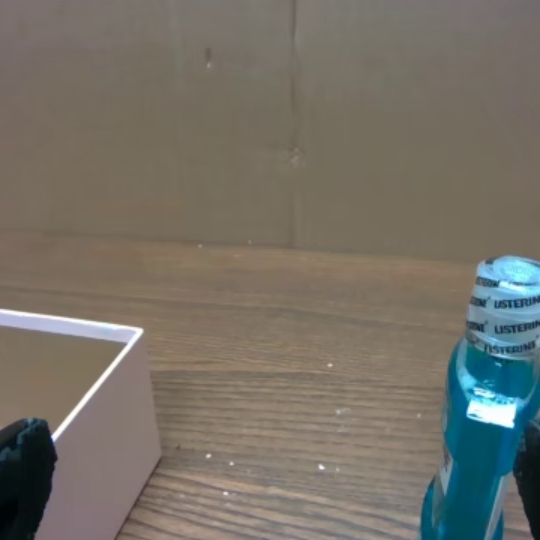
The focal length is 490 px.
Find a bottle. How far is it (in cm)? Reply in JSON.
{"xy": [494, 380], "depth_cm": 19.6}
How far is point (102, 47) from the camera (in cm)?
57.4
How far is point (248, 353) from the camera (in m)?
0.440
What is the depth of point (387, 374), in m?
0.410
